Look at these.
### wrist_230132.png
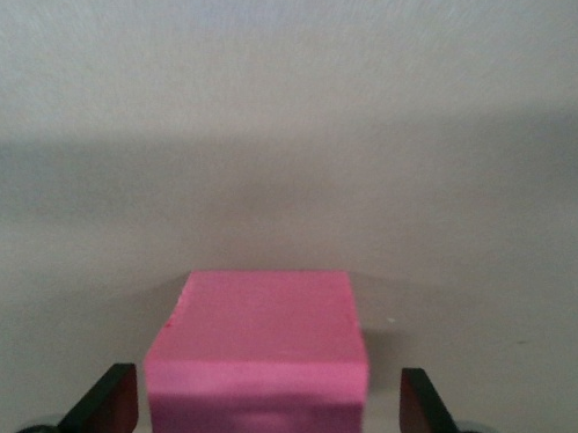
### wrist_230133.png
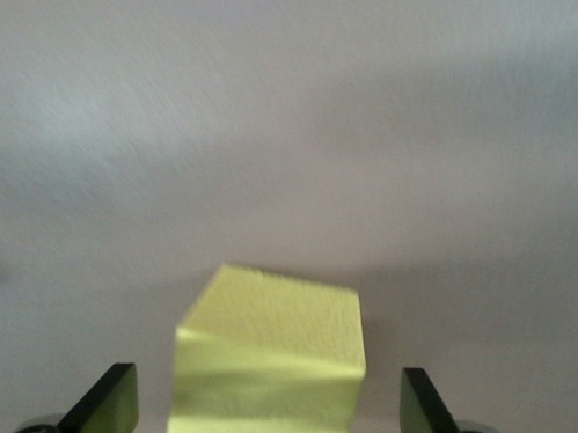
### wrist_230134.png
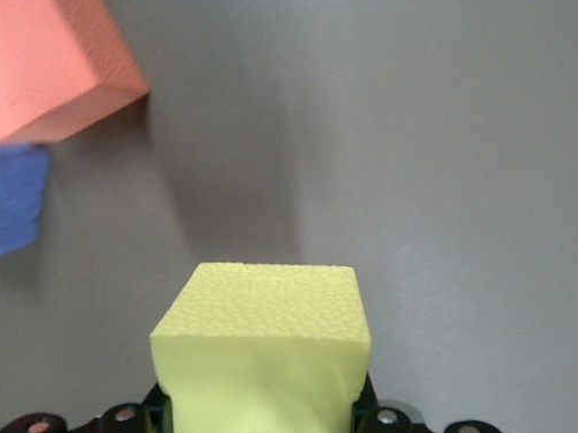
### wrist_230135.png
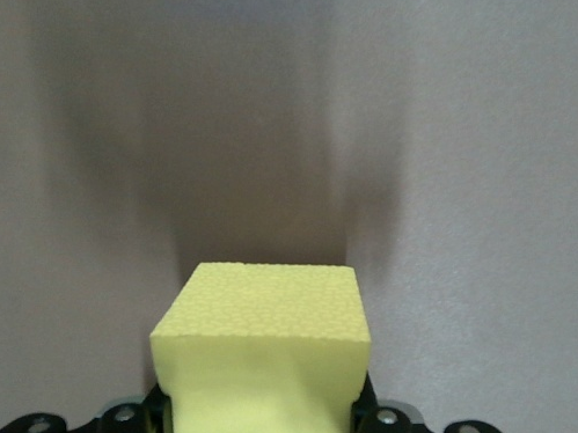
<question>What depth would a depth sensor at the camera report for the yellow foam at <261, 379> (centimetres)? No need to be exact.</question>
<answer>12 cm</answer>
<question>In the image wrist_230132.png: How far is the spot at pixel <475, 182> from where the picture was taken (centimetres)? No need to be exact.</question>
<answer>16 cm</answer>
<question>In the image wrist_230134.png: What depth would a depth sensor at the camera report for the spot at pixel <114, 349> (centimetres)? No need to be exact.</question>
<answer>29 cm</answer>
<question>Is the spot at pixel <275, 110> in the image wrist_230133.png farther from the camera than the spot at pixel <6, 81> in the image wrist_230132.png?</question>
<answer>Yes</answer>
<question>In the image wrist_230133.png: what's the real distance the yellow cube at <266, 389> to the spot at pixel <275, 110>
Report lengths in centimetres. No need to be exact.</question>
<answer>11 cm</answer>
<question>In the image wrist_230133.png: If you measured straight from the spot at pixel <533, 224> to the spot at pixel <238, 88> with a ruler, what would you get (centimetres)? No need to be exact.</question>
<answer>13 cm</answer>
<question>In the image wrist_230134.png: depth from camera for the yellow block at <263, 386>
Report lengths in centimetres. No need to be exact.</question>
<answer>12 cm</answer>
